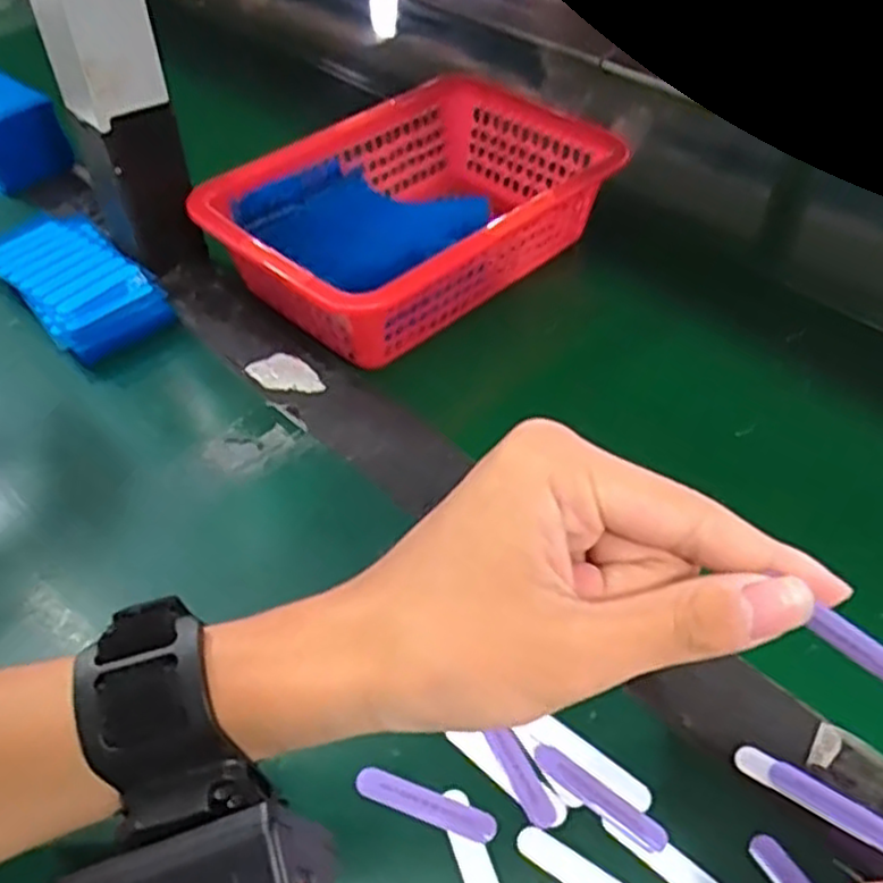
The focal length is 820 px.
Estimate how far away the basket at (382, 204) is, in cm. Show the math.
Edges: (286, 318), (591, 123)
Physical span ≈ 21.6 cm
Span in the image = √((591 - 286)² + (318 - 123)²) = 362 px
Distance from the camera = focal length · physical span / span in the image = 820 · 21.6 / 362 = 48.9 cm
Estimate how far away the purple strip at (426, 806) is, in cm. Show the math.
Edges: (356, 777), (496, 834)
Physical span ≈ 5.2 cm
Span in the image = √((496 - 356)² + (834 - 777)²) = 151 px
Distance from the camera = focal length · physical span / span in the image = 820 · 5.2 / 151 = 28.2 cm
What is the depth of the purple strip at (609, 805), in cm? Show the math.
Edges: (535, 749), (666, 846)
Physical span ≈ 5.7 cm
Span in the image = √((666 - 535)² + (846 - 749)²) = 163 px
Distance from the camera = focal length · physical span / span in the image = 820 · 5.7 / 163 = 28.7 cm
